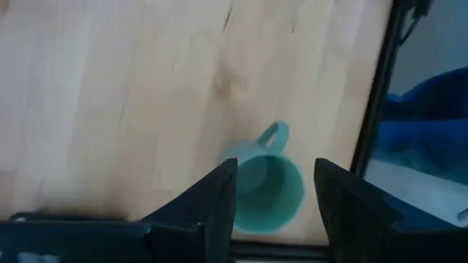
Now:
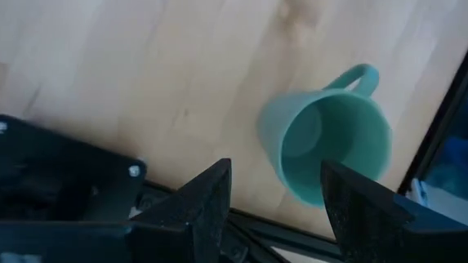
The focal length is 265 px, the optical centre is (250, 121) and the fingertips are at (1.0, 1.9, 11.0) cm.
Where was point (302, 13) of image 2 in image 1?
[234, 81]
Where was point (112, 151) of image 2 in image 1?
[108, 216]
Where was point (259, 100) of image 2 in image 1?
[214, 151]
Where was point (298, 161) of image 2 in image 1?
[251, 194]
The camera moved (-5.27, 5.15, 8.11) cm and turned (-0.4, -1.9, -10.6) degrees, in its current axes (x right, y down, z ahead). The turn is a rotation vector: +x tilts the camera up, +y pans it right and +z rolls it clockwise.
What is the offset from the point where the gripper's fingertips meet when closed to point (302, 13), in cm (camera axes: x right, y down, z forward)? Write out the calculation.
Same point in image 1: (234, 81)
Lens distortion: small
Corrected for the turn = (234, 81) rotated by (0.4, 1.9, 10.6) degrees = (251, 78)
Parallax in y = 78 - 13 = 65 px
Pixels from centre = 78 - 121 = -43 px
Depth = (focal length × move down - pixels from centre × move ahead) / parallax = (265 × 5.15 - (-43) × 8.11) / 65 = (1364.75 - (-348.73)) / 65 = 1713.48 / 65 = 26.4 cm
Right of the camera = (x - centre x) × depth / focal length = (302 - 250) × 26.4 / 265 = 5.2 cm
Down from the camera = (y - centre y) × depth / focal length = (13 - 121) × 26.4 / 265 = -10.8 cm
Offset = (right, down, depth) - fingertips = (5.2, -10.8, 26.4) - (1.0, 1.9, 11.0) = (4.2, -12.7, 15.4) cm
Is that point where the fingertips would close? no
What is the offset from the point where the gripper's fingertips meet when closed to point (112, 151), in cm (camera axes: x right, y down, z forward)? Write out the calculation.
Same point in image 1: (108, 216)
Lens distortion: small
Corrected for the turn = (108, 216) rotated by (0.4, 1.9, 10.6) degrees = (105, 186)
Parallax in y = 186 - 151 = 35 px
Pixels from centre = 186 - 121 = 65 px
Depth = (focal length × move down - pixels from centre × move ahead) / parallax = (265 × 5.15 - 65 × 8.11) / 35 = (1364.75 - 527.15) / 35 = 837.6 / 35 = 23.9 cm
Right of the camera = (x - centre x) × depth / focal length = (112 - 250) × 23.9 / 265 = -12.4 cm
Down from the camera = (y - centre y) × depth / focal length = (151 - 121) × 23.9 / 265 = 2.7 cm
Offset = (right, down, depth) - fingertips = (-12.4, 2.7, 23.9) - (1.0, 1.9, 11.0) = (-13.4, 0.8, 12.9) cm
Is that point where the fingertips would close? no
